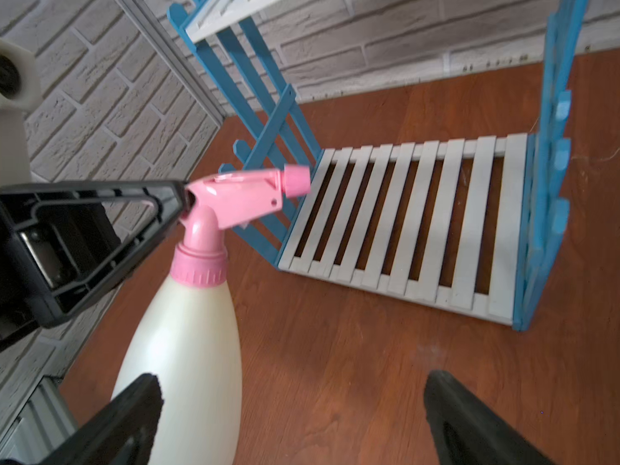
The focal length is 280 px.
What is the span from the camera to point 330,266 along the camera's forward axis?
38.0 centimetres

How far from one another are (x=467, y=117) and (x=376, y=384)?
1.193 feet

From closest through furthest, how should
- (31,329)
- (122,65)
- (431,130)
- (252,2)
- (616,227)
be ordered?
1. (31,329)
2. (252,2)
3. (616,227)
4. (431,130)
5. (122,65)

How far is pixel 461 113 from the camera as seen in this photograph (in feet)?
1.40

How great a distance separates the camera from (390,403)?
11.24 inches

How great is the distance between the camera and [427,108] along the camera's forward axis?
45.3 cm

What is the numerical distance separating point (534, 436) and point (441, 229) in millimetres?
188

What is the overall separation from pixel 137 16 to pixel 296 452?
2.770ft

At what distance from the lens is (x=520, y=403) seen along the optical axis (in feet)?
0.85

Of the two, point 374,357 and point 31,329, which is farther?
point 374,357

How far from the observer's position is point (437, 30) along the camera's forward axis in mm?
458

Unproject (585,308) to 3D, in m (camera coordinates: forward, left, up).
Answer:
(0.273, -0.252, -0.065)

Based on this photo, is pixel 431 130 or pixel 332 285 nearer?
pixel 332 285

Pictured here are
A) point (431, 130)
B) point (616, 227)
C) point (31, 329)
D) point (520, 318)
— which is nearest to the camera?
point (31, 329)

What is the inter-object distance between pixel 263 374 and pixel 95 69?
67.5 cm

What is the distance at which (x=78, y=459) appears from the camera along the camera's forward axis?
0.197 feet

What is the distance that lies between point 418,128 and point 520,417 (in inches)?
13.89

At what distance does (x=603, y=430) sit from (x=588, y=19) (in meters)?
0.44

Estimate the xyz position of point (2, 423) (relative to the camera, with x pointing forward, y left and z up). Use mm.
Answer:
(530, 612, -356)

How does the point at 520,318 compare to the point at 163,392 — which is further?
the point at 520,318

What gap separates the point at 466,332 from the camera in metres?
0.30

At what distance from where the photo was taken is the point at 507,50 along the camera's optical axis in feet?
1.46

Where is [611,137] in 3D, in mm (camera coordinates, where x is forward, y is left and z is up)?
(329, -333, 98)
